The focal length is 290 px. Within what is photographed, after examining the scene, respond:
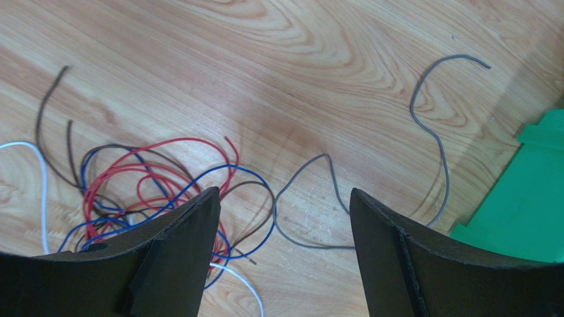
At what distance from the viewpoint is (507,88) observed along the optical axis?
21.1 centimetres

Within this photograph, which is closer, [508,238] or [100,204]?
[508,238]

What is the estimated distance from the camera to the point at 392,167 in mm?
220

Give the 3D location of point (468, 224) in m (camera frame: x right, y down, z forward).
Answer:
(0.147, 0.051, 0.228)

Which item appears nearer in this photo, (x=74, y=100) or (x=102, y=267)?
(x=102, y=267)

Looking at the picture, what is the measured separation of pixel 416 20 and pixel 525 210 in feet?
0.49

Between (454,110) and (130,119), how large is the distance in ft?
0.78

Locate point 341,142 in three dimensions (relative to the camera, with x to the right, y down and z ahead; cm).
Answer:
(4.2, -1.4, 21.3)

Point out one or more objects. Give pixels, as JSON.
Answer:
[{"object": "grey cable", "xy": [314, 159]}]

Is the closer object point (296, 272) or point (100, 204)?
point (100, 204)

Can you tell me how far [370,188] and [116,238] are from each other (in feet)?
0.59

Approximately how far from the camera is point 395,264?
8.6 cm

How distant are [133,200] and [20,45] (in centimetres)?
12.6

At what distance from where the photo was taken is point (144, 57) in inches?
7.66

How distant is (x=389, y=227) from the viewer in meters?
0.09

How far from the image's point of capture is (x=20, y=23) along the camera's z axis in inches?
7.34

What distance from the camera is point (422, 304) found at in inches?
2.76

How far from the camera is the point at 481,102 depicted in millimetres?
212
